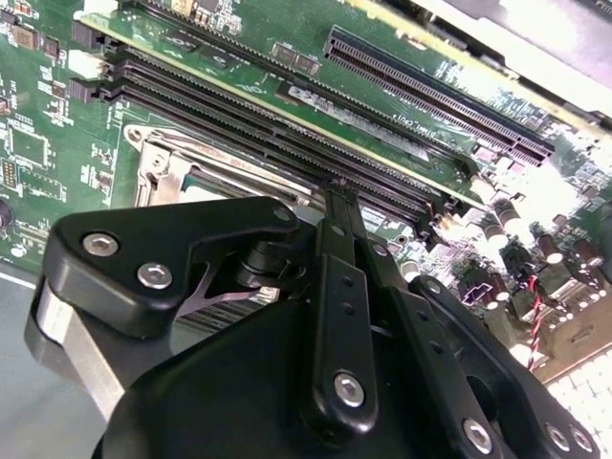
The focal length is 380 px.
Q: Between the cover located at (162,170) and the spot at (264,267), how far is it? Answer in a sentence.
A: The cover located at (162,170) lies at a distance from the spot at (264,267) of about 7.8 cm.
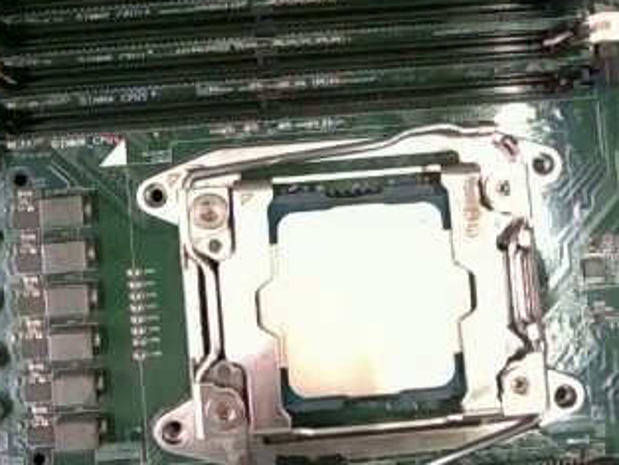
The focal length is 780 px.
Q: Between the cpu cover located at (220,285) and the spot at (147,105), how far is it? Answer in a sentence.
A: The cpu cover located at (220,285) lies at a distance from the spot at (147,105) of about 4.6 cm.
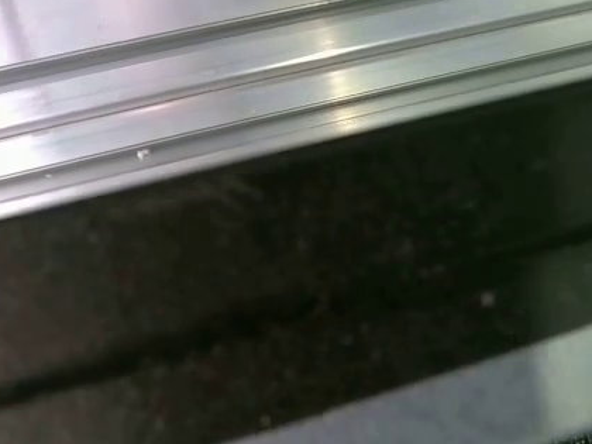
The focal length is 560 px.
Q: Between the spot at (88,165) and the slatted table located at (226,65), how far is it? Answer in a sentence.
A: The spot at (88,165) lies at a distance from the slatted table located at (226,65) of about 6.5 cm.
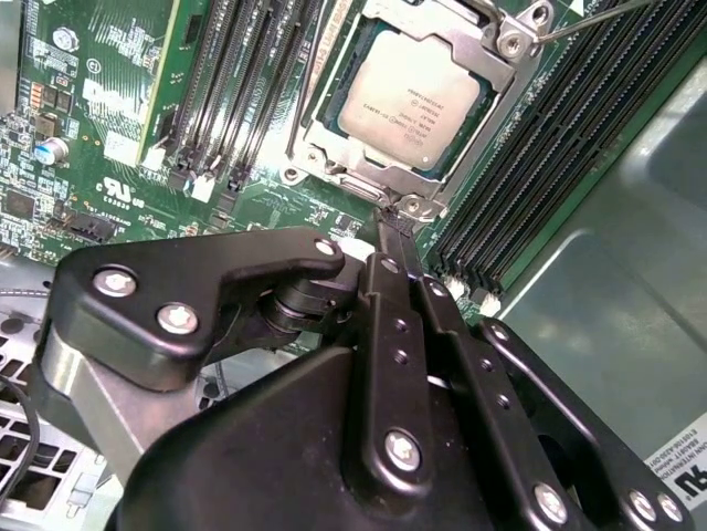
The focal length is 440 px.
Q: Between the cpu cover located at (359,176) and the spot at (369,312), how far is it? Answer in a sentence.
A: The cpu cover located at (359,176) lies at a distance from the spot at (369,312) of about 9.5 cm.
